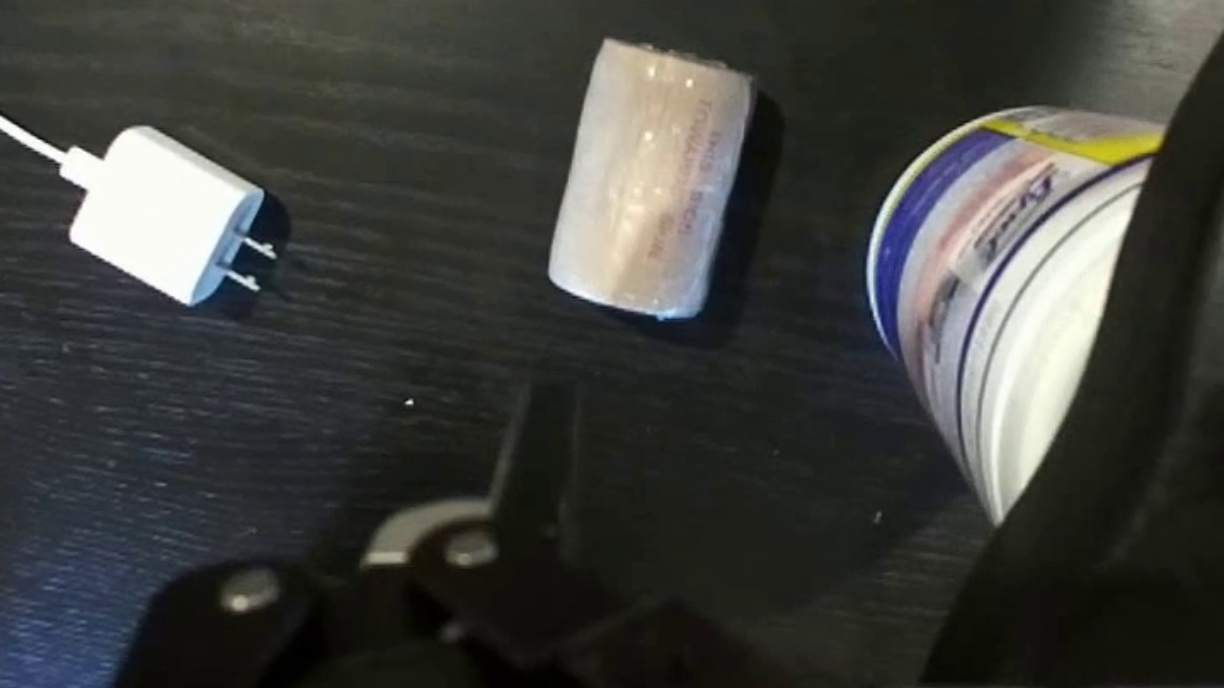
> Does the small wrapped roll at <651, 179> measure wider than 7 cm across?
No
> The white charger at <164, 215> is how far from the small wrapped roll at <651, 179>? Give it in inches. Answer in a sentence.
The Euclidean distance from the small wrapped roll at <651, 179> to the white charger at <164, 215> measures 6.2 in.
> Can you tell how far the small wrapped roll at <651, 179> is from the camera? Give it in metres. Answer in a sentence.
The distance from the camera to the small wrapped roll at <651, 179> is 0.372 m.
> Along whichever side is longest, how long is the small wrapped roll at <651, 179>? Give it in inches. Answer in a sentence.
Tip to tip, the small wrapped roll at <651, 179> measures about 3.1 in.
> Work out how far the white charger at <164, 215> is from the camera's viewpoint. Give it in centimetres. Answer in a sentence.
Seen from the camera, the white charger at <164, 215> lies at a depth of 39.7 cm.
